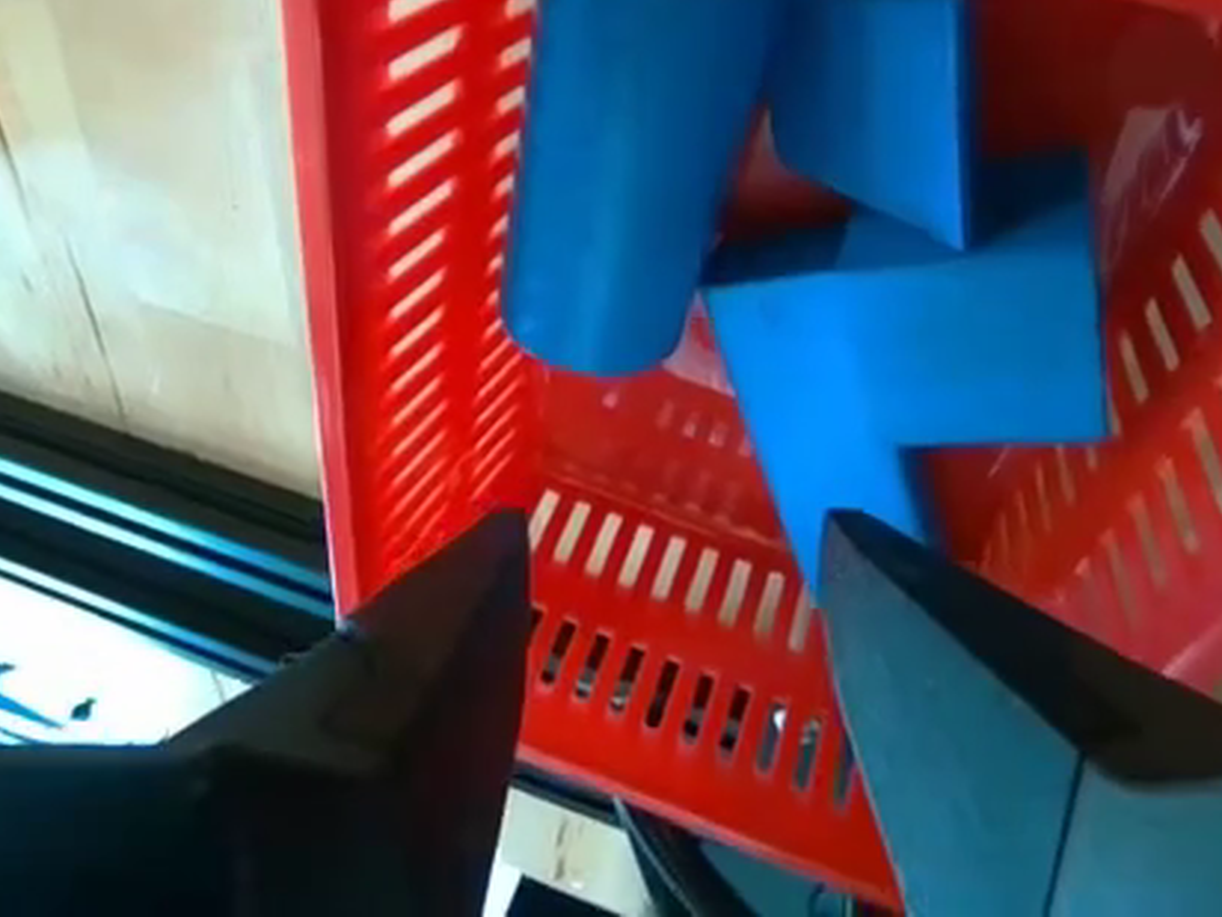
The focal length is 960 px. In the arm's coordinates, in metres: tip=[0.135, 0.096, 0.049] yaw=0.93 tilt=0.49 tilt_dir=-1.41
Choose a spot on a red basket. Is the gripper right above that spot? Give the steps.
Red basket: at (422, 206)
Where the gripper would land: (779, 341)
Gap right in the image ≈ -0.045 m
Gap up in the image ≈ 0.024 m
Image right, in the arm's axes = (cos(yaw), sin(yaw)) = (cos(0.93), sin(0.93)) = (0.598, 0.802)
Image up, in the arm's axes = (-sin(yaw), cos(yaw)) = (-0.802, 0.598)
Move = gap right * image right + gap up * image up = -0.045 * (0.598, 0.802) + 0.024 * (-0.802, 0.598) = (-0.046, -0.022) m
New position = tip + move = (0.135, 0.096) + (-0.046, -0.022) = (0.089, 0.074) m
Distance to move = sqrt((-0.046)^2 + (-0.022)^2) = 0.051 m
Lined up (within 0.02 m)? 0.051 >= 0.02, so no
